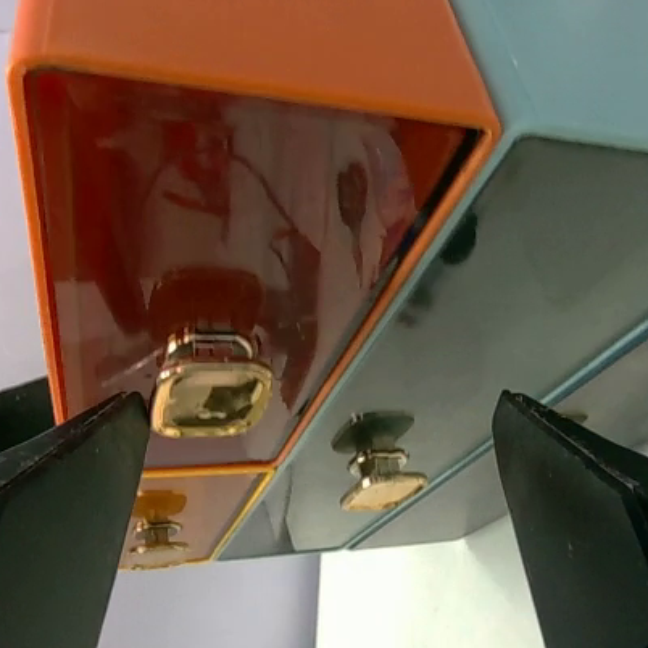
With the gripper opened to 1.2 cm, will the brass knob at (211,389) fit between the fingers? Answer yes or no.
no
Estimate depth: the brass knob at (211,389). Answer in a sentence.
From the lens, the brass knob at (211,389) is about 14.6 cm away.
